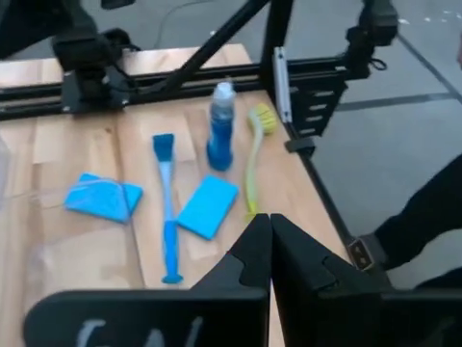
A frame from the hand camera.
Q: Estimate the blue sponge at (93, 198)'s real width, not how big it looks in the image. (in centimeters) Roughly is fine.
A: ~6 centimeters
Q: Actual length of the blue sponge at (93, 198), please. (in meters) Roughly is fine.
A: ~0.11 meters
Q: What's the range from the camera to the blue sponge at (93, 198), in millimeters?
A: ~495 millimeters
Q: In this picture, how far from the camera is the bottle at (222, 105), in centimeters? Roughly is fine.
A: ~46 centimeters
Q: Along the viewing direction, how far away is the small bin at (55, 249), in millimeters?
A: ~454 millimeters
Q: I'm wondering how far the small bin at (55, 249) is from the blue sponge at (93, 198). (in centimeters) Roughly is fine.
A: ~9 centimeters
